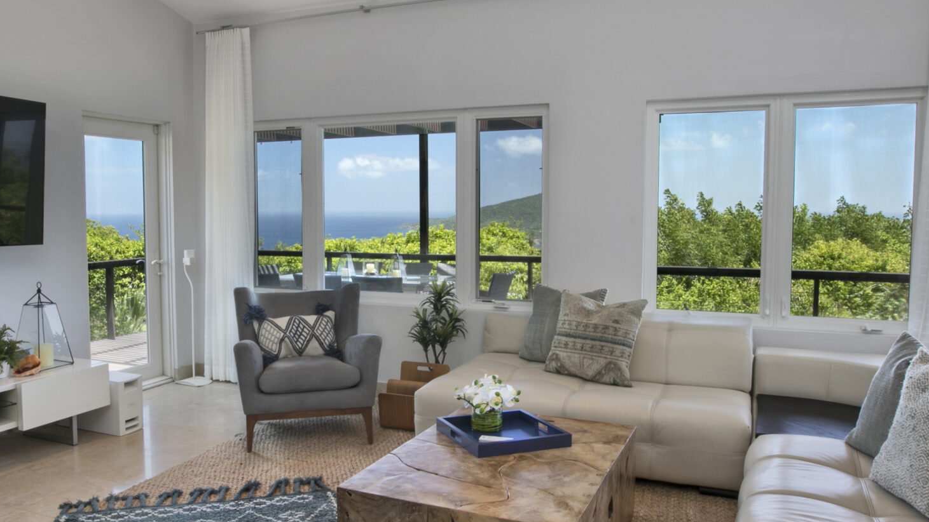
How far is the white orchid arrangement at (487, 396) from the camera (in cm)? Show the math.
Endpoints: (455, 393), (520, 393)
Physical size ~ 25.7 cm
Size in pixels = 520 - 455 = 65 px
Focal length ~ 760 px
Distance = focal length * physical size / size in pixels = 760 * 25.7 / 65 = 300.5 cm
